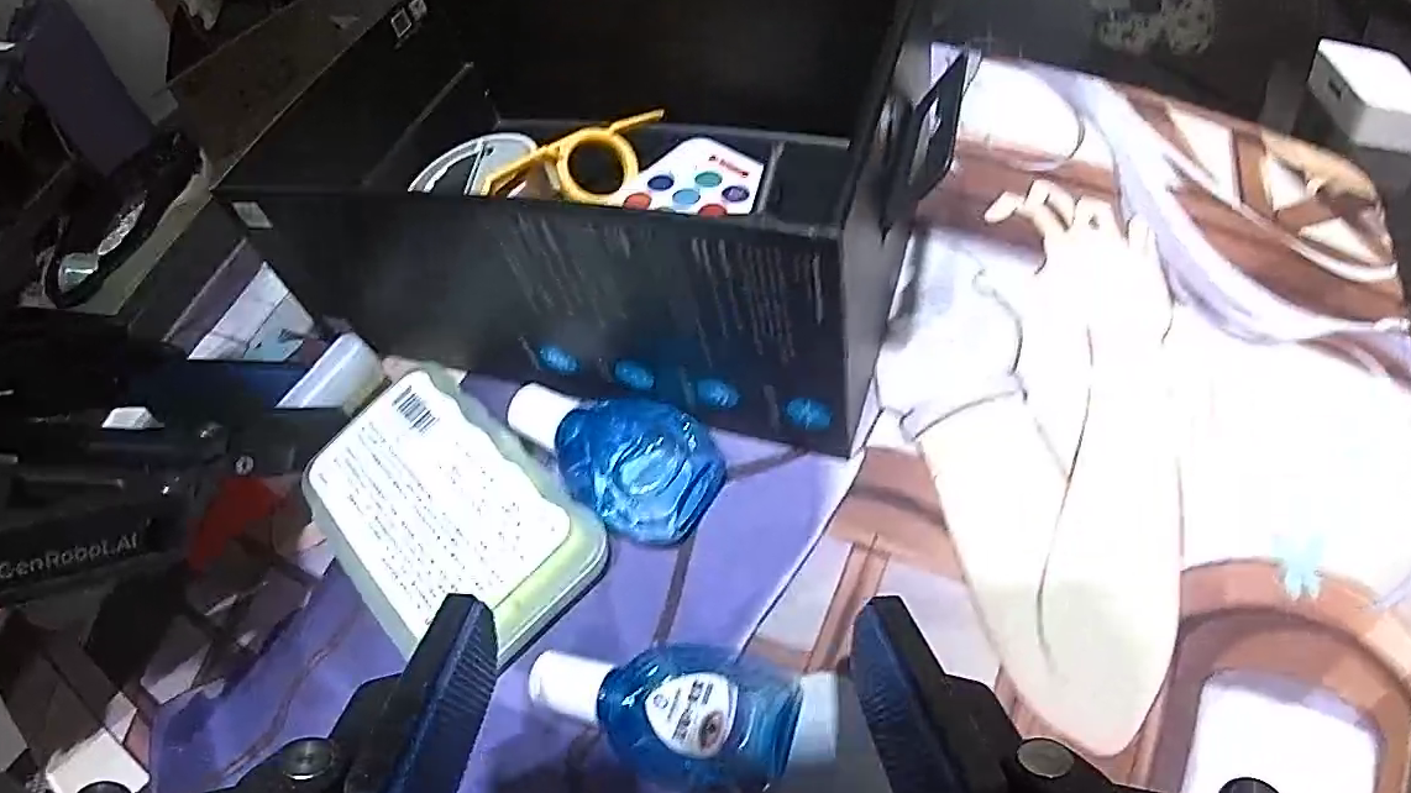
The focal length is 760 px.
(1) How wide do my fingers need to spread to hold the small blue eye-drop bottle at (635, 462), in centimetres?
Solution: 3.0 centimetres
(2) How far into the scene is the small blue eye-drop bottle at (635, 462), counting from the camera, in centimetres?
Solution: 17.5 centimetres
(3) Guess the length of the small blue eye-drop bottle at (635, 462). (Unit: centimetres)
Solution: 4.5 centimetres
